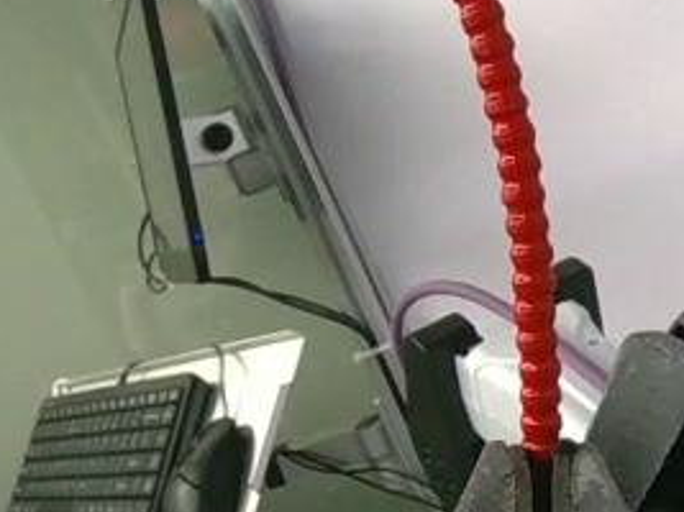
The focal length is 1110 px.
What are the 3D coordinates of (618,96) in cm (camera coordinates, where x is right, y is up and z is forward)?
(19.7, 11.4, 76.9)

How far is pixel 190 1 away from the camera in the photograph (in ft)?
2.96

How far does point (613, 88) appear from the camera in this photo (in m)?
0.77

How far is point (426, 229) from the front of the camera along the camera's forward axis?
874mm

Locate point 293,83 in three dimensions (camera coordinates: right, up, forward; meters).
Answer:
(-0.033, 0.133, 0.892)

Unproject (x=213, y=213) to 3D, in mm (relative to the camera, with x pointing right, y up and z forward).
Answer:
(-99, 33, 945)

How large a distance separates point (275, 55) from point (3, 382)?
55.1 centimetres

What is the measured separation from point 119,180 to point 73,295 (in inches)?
5.76

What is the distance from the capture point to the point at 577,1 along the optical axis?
76.3cm

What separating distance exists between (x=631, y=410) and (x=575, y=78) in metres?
0.59

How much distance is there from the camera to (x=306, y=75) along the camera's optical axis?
2.904ft

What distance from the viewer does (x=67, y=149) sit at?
1097 mm

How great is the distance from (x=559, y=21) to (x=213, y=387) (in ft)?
1.26

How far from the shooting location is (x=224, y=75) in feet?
2.95

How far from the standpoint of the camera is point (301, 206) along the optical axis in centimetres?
89.7

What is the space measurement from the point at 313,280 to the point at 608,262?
246 millimetres

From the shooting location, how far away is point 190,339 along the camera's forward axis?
3.319 feet

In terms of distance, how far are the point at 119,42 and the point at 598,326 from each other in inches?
23.55
